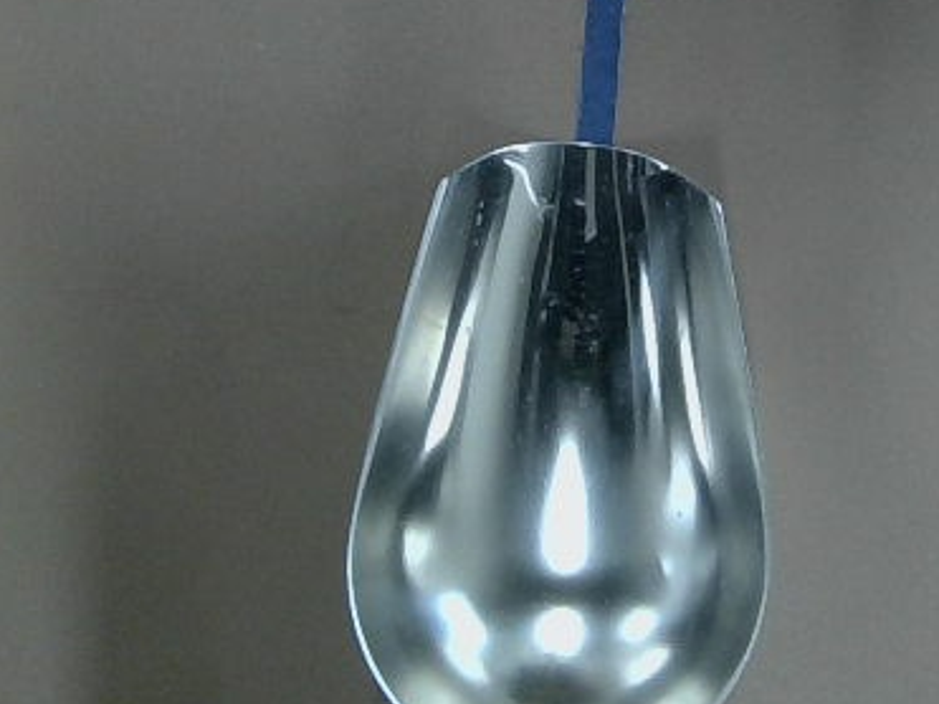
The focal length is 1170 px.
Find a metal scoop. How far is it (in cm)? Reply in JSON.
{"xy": [560, 533], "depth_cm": 27.6}
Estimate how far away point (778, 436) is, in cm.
30.7
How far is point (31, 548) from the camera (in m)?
0.305
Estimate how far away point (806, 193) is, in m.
0.306
